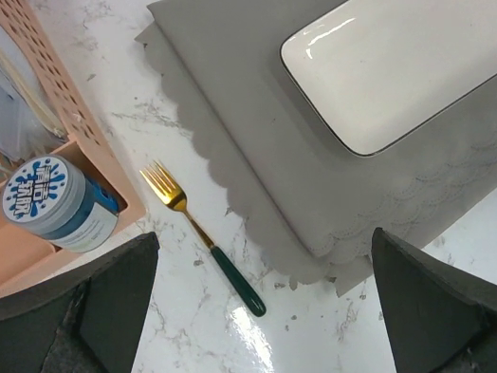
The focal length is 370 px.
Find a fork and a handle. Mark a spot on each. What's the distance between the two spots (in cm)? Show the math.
Fork: pixel (157, 177), depth ≈ 39.9 cm
Handle: pixel (239, 283), depth ≈ 36.4 cm
Gap in the image plane ≈ 13.9 cm
Depth gap = 39.9 - 36.4 = 3.5 cm
Distance = √(gap in the image plane² + depth gap²) = √(13.9² + 3.5²) = 14.3 cm
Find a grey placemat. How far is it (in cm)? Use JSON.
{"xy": [227, 23], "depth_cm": 42.0}
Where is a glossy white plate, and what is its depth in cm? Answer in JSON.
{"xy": [427, 34], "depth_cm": 39.8}
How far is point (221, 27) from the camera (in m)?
0.419
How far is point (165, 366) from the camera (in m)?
0.361
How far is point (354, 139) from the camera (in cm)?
36.5
